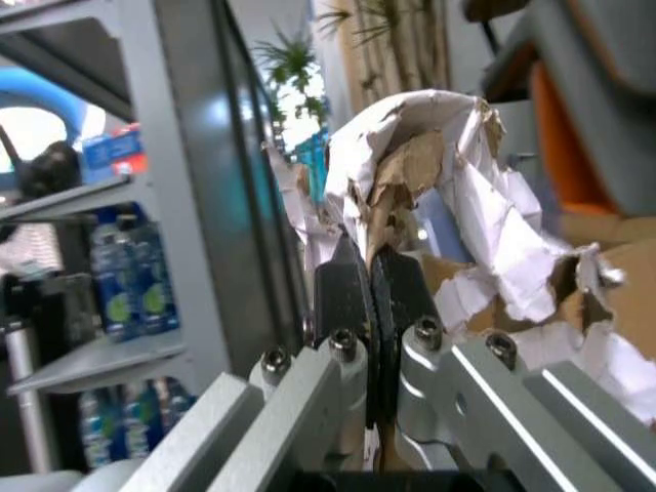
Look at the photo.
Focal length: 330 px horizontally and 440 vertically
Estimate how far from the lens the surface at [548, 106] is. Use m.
0.903
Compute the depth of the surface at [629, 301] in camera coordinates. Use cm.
44.5
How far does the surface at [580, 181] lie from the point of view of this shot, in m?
0.914
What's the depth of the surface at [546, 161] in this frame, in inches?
36.7
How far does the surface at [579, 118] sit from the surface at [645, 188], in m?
0.169
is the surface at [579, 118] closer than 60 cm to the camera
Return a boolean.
False
